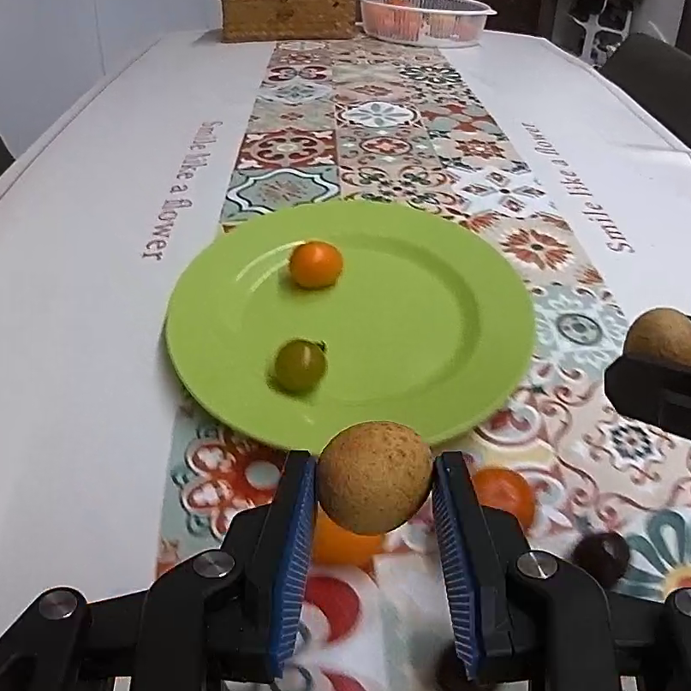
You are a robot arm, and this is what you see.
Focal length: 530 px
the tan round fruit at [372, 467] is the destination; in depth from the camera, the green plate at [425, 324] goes closer
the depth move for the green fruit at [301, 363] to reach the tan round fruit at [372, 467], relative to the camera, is closer
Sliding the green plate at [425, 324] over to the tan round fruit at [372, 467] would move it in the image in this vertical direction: down.
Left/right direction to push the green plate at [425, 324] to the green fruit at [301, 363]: left.
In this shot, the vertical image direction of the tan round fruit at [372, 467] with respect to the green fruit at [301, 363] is down.
